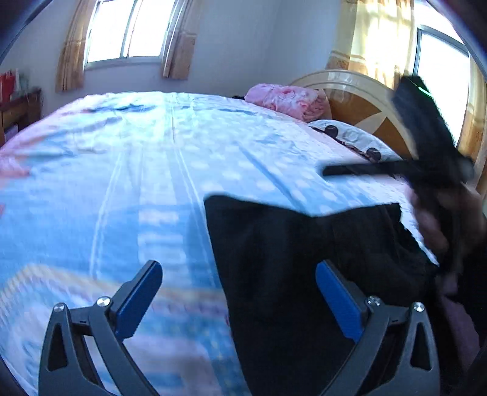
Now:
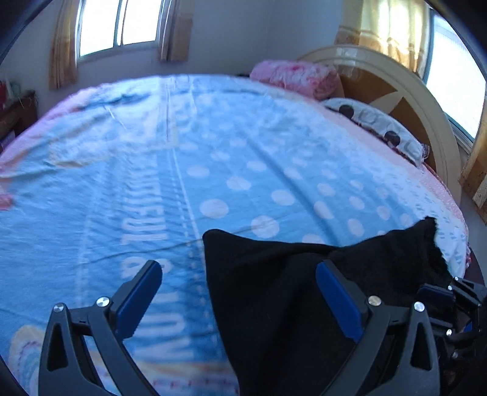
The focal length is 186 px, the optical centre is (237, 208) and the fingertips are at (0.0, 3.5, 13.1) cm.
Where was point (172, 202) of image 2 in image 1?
[180, 182]
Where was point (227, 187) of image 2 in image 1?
[223, 176]
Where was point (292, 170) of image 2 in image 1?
[275, 169]
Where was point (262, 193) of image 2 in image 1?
[250, 182]
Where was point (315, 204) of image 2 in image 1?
[292, 191]
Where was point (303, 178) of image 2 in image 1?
[283, 175]
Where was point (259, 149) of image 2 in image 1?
[249, 154]
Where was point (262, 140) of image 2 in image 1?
[251, 148]
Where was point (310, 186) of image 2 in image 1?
[289, 181]
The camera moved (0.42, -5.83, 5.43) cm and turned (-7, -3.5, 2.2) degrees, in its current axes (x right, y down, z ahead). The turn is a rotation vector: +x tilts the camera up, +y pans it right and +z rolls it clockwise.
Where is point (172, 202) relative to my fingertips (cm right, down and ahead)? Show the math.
Match in image 1: (180, 182)
Lens distortion: small
With the camera's turn undone = (180, 182) rotated by (7, 3.5, -2.2) degrees = (190, 161)
Disparity in y = 161 - 202 = -41 px
Pixels from centre = 161 - 208 = -47 px
Depth = (focal length * move down - pixels from centre * move ahead) / disparity = (186 * (-5.83) - (-47) * 5.43) / (-41) = (-1084.38 - (-255.21)) / (-41) = -829.17 / (-41) = 20.2 cm
Right of the camera: about -7.3 cm
Down from the camera: about -0.6 cm
From the fingertips = (right, down, depth) - fingertips = (-7.3, -0.6, 20.2) - (0.0, 3.5, 13.1) = (-7.3, -4.1, 7.1) cm
Would closing now pinch that exact spot? no
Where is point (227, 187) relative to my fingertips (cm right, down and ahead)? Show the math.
Match in image 1: (223, 176)
Lens distortion: small
With the camera's turn undone = (223, 176) rotated by (7, 3.5, -2.2) degrees = (232, 152)
Disparity in y = 152 - 187 = -35 px
Pixels from centre = 152 - 208 = -56 px
Depth = (focal length * move down - pixels from centre * move ahead) / disparity = (186 * (-5.83) - (-56) * 5.43) / (-35) = (-1084.38 - (-304.08)) / (-35) = -780.3 / (-35) = 22.3 cm
Right of the camera = (x - centre x) * depth / focal length = (227 - 237) * 22.3 / 186 = -1.2 cm
Down from the camera = (y - centre y) * depth / focal length = (187 - 208) * 22.3 / 186 = -2.5 cm
From the fingertips = (right, down, depth) - fingertips = (-1.2, -2.5, 22.3) - (0.0, 3.5, 13.1) = (-1.2, -6.0, 9.2) cm
Would closing now pinch that exact spot? no
